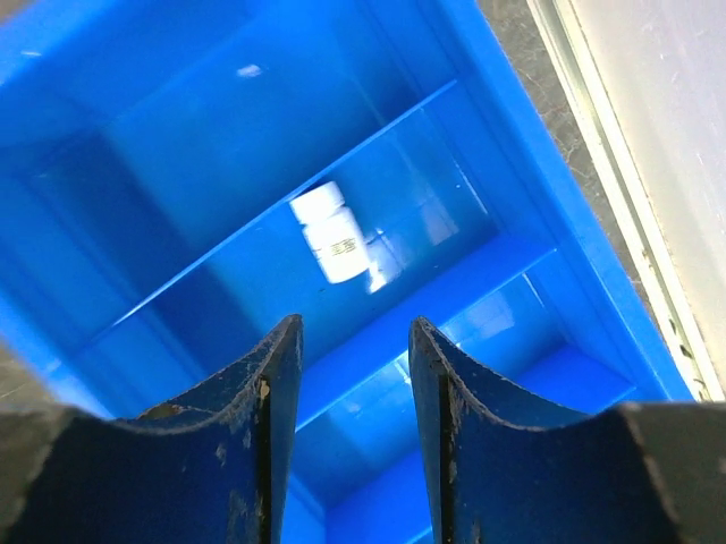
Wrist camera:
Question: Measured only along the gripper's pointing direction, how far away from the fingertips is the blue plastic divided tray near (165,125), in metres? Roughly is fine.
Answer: roughly 0.12 meters

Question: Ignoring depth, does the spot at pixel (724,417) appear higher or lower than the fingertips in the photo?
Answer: lower

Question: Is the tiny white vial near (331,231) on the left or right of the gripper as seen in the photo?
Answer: left

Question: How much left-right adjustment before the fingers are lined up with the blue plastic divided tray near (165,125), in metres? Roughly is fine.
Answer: left: 0.09 meters

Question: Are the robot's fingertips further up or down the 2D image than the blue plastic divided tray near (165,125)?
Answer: down

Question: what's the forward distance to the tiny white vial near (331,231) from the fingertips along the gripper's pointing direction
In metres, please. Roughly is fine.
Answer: roughly 0.07 meters

